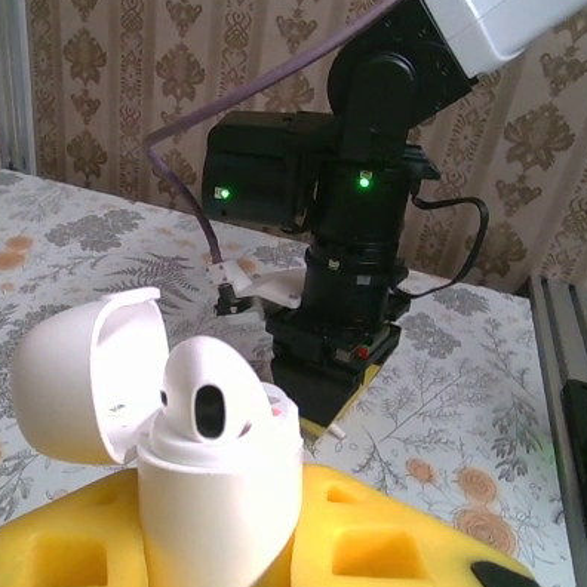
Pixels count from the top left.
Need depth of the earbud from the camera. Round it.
0.07 meters
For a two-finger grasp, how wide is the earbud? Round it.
0.01 meters
